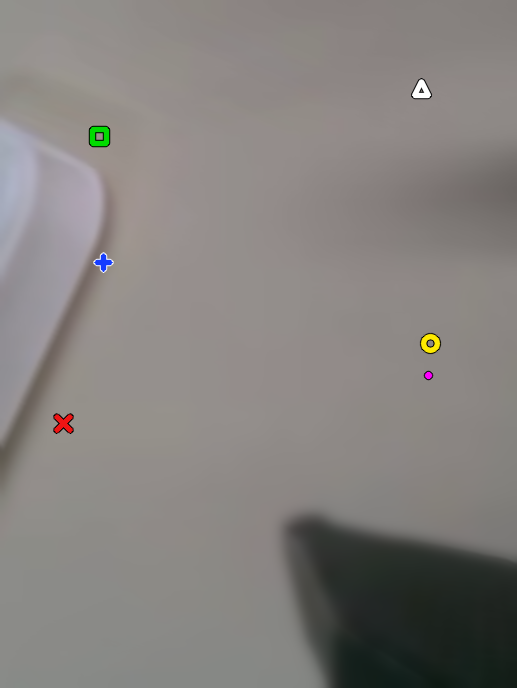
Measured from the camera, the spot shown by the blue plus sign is 197 millimetres away.
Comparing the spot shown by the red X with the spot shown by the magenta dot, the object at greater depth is the spot shown by the red X.
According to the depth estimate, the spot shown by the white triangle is 146 millimetres from the camera.
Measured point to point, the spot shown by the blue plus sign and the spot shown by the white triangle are 88 millimetres apart.
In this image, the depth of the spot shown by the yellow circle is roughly 138 millimetres.
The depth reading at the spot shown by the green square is 208 millimetres.
